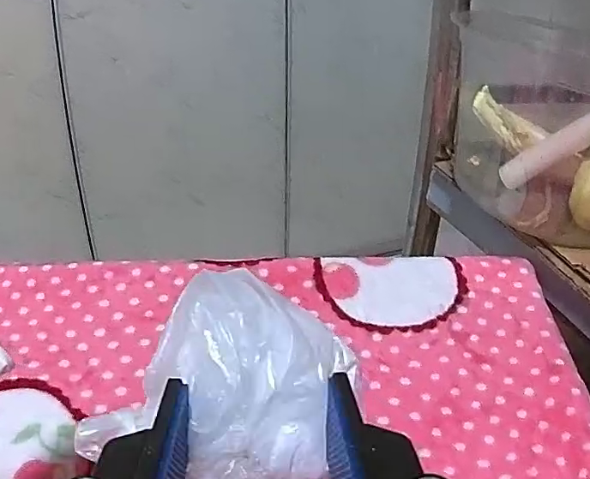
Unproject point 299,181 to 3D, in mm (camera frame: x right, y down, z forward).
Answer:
(10, -117, 1058)

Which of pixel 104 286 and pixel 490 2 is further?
pixel 490 2

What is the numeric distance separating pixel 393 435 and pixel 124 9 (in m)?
0.83

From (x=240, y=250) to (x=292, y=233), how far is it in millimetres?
117

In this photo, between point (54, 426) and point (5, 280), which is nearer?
point (54, 426)

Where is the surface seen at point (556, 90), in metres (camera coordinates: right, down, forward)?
(0.244, -0.138, 0.434)

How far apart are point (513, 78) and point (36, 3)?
687 mm

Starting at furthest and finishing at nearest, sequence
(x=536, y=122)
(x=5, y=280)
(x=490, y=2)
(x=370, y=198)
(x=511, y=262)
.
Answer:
1. (x=370, y=198)
2. (x=490, y=2)
3. (x=536, y=122)
4. (x=511, y=262)
5. (x=5, y=280)

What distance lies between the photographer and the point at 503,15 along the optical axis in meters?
0.45

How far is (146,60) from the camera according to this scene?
0.82 meters

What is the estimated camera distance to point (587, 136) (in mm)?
410

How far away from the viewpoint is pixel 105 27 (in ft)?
2.50

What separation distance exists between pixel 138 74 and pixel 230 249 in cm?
41.0

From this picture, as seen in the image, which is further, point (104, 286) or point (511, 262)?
point (511, 262)

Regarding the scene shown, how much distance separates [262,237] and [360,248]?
0.830 ft

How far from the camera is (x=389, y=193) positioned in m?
1.17

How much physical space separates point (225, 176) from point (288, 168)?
0.423ft

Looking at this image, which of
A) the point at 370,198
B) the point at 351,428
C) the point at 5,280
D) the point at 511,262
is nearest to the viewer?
the point at 351,428

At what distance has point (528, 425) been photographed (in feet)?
0.95

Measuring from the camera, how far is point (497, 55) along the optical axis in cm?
45.2

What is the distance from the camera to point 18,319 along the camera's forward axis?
1.144 feet

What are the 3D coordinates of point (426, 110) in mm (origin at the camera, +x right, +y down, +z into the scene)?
(138, -134, 528)

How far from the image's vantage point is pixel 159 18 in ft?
2.59
